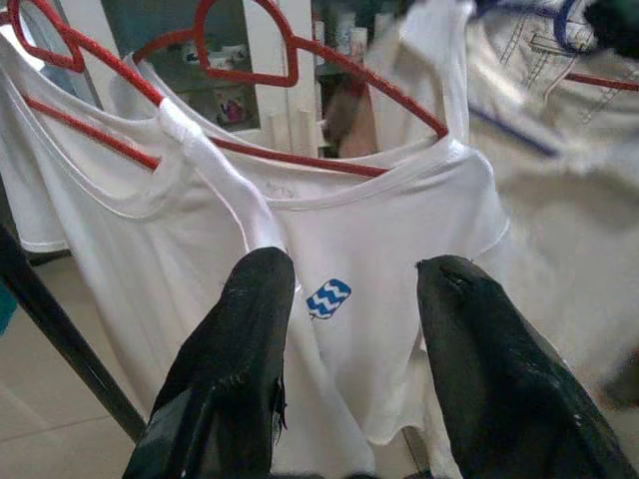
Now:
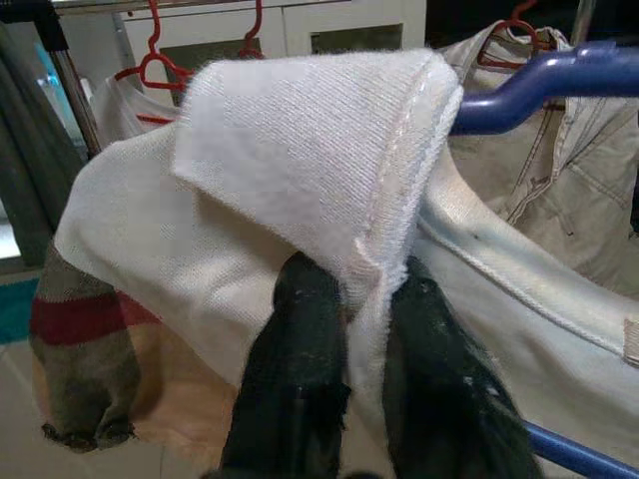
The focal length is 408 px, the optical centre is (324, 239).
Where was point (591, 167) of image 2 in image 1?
out of view
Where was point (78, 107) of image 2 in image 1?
out of view
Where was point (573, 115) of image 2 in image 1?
out of view
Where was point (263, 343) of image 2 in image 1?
on the gripper
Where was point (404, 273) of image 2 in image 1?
moved
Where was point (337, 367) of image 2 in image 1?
on the gripper
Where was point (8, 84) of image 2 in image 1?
out of view
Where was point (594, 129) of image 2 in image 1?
out of view
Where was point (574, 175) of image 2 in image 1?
out of view
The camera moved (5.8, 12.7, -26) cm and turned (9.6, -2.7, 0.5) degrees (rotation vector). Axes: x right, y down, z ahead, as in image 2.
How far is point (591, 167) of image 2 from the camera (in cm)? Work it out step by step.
In image 1: out of view, so can't triangulate
Depth by eye ~ 60.5 cm
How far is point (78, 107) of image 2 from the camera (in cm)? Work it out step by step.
In image 1: out of view, so can't triangulate
Depth by eye ~ 50.5 cm
